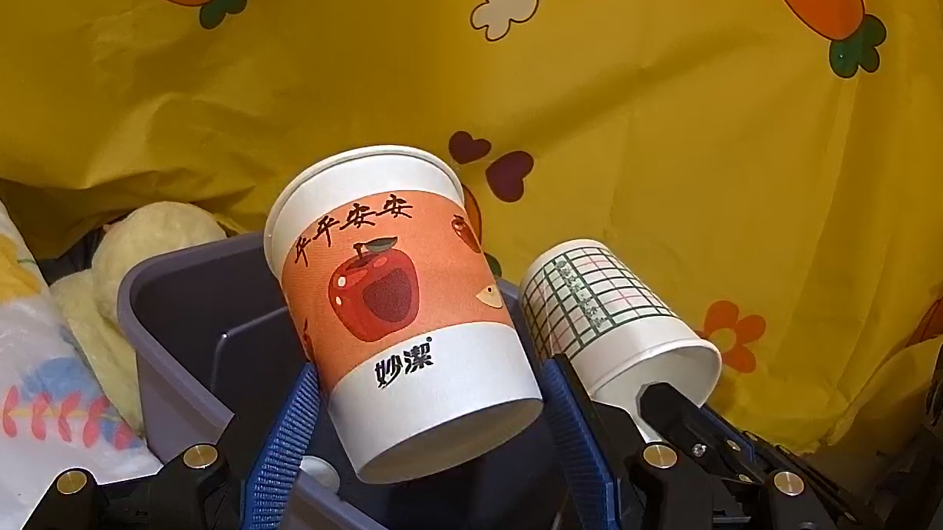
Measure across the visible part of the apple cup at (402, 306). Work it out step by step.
True span ≈ 5.2 cm
Edge pixels: (303, 345), (491, 273)
Span in the image = sqrt((491 - 303)^2 + (345 - 273)^2) = 201 px
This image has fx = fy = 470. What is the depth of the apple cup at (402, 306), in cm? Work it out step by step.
Distance = focal length * true span / span in the image = 470 * 5.2 / 201 = 12.2 cm
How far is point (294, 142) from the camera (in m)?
0.478
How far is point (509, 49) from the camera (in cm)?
35.4
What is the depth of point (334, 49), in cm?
42.9
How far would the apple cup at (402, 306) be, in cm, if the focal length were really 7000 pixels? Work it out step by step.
Distance = focal length * true span / span in the image = 7000 * 5.2 / 201 = 181.1 cm
